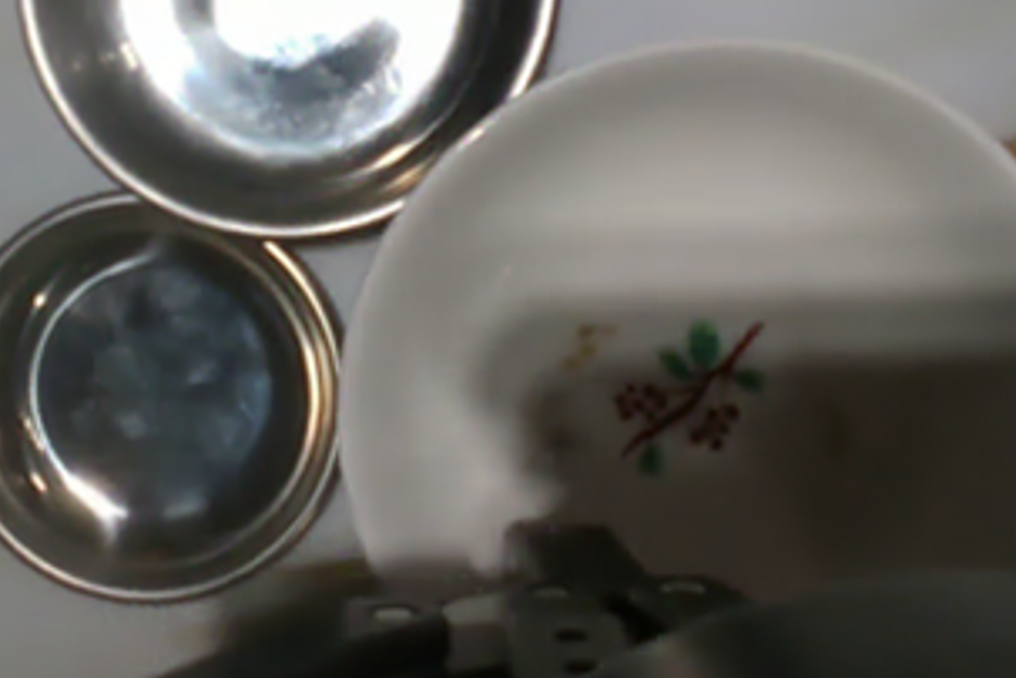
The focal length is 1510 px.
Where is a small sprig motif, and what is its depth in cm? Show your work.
Position in the image: (709, 374)
Edges: (630, 454), (756, 338)
Size in the image = √((756 − 630)² + (454 − 338)²) = 171 px
Physical size ≈ 2.5 cm
Depth = focal length × physical size / size in the image = 1510 × 2.5 / 171 = 22.1 cm
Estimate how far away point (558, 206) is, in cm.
21.9
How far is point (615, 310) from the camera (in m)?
0.221
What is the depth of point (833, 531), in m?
0.219
